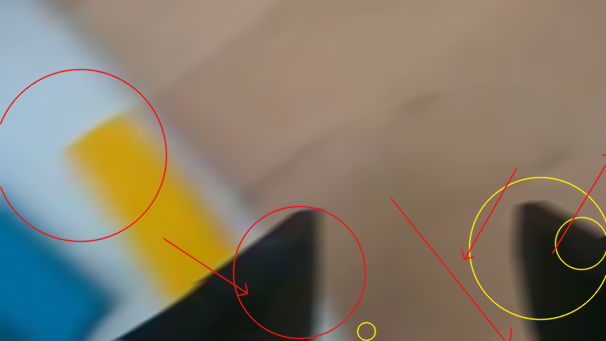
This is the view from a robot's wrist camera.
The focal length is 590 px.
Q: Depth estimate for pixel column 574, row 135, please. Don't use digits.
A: twenty centimetres
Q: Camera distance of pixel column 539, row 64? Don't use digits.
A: twenty-one centimetres
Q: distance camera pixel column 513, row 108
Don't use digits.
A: twenty-one centimetres
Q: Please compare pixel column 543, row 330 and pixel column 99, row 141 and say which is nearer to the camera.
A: pixel column 543, row 330
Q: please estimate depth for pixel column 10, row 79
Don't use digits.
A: twenty-three centimetres
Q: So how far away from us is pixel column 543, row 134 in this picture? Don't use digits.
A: twenty-one centimetres
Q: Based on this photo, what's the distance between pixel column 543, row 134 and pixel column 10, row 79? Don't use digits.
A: twenty centimetres
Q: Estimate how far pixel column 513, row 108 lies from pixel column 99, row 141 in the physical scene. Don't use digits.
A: fourteen centimetres
